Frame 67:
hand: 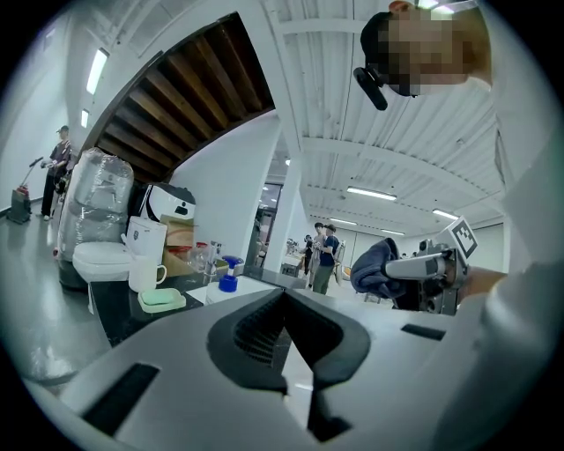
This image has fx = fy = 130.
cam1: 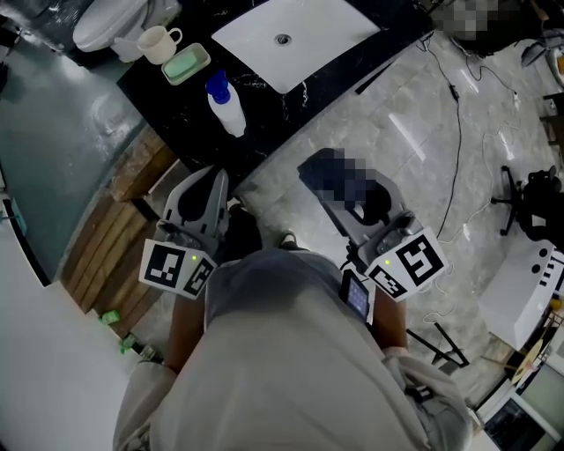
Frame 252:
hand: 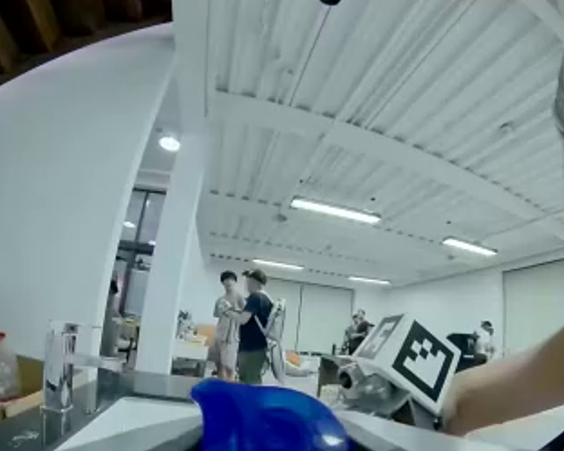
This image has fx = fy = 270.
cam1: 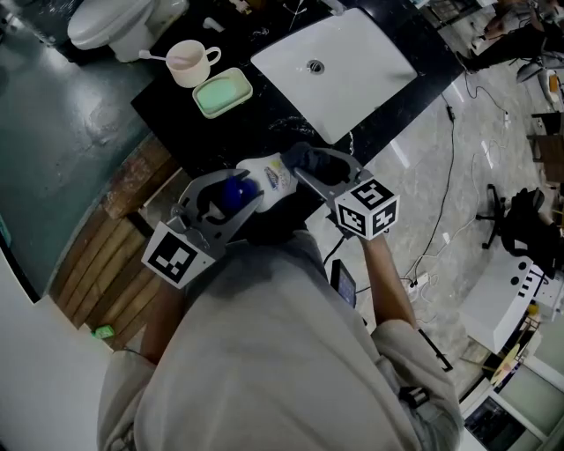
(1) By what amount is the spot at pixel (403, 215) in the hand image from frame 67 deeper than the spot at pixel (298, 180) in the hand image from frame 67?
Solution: approximately 1.06 m
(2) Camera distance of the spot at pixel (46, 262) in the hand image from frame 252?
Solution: approximately 0.98 m
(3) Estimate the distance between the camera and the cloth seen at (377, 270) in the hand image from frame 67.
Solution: approximately 0.15 m
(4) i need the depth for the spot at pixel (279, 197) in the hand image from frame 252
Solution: approximately 3.83 m
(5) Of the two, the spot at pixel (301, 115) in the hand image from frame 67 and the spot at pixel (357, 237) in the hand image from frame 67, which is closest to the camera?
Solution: the spot at pixel (301, 115) in the hand image from frame 67
